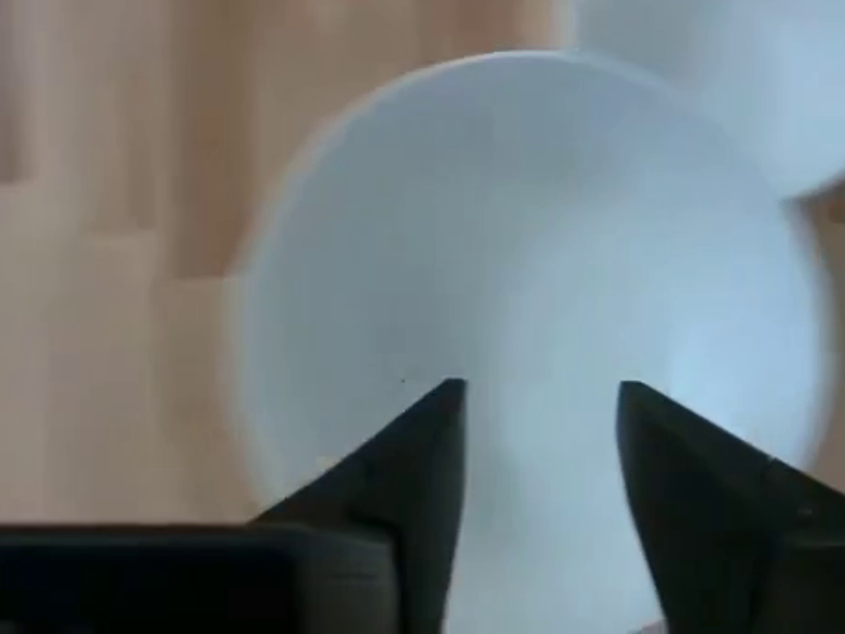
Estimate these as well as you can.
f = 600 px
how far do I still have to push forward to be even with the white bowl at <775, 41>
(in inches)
8.9
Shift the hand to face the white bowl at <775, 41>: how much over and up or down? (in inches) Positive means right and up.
[5.0, 3.1]
